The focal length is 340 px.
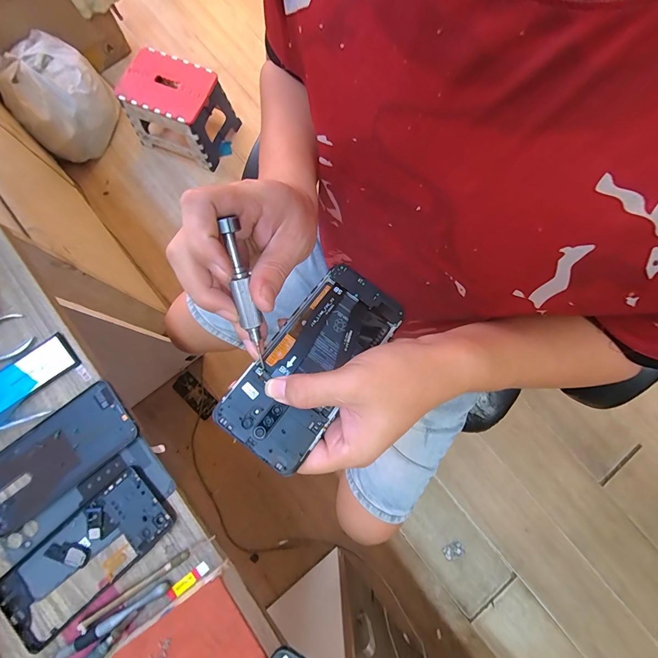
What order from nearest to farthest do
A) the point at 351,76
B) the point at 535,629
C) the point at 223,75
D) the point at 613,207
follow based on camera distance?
the point at 613,207 < the point at 351,76 < the point at 535,629 < the point at 223,75

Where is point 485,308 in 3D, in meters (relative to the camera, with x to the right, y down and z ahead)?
(0.135, -0.018, 0.295)

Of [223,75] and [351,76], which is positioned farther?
[223,75]

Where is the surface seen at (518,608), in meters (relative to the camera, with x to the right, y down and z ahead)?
(0.546, 0.803, 0.985)

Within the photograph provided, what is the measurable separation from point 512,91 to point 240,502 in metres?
1.136

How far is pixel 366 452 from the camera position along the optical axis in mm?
236

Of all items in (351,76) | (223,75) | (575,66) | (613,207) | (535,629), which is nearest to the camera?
(575,66)

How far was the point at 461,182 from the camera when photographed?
0.224 m

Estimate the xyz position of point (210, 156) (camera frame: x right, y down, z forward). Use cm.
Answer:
(-40.8, -59.4, 118.2)

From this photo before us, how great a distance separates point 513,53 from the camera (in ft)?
0.545

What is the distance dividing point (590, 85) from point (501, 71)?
0.042 meters

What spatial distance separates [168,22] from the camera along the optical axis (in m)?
1.335

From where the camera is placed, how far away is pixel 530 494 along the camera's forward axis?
1.043 m

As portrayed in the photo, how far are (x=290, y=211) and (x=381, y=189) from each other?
8.4 centimetres

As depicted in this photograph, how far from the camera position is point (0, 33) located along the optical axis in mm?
1012

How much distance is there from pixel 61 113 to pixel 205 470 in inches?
46.98

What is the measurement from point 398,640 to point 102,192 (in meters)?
1.578

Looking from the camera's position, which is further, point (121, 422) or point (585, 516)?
point (585, 516)

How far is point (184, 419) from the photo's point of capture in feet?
3.593

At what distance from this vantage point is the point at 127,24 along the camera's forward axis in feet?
4.115

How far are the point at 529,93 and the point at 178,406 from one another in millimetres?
1158

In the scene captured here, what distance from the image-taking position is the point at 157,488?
0.349 metres
